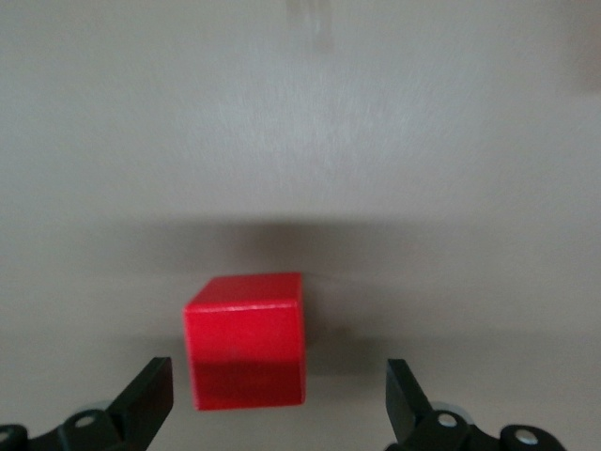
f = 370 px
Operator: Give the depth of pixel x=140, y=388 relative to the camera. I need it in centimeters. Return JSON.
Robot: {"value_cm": 12.4}
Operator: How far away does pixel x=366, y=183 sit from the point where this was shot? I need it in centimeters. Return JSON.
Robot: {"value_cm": 19.3}
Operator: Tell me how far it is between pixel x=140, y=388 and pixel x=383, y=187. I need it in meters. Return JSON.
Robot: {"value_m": 0.143}
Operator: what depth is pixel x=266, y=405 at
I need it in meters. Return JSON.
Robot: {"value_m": 0.150}
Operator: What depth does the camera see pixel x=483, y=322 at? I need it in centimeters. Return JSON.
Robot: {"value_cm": 20.4}
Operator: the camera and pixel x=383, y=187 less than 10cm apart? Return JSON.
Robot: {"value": false}
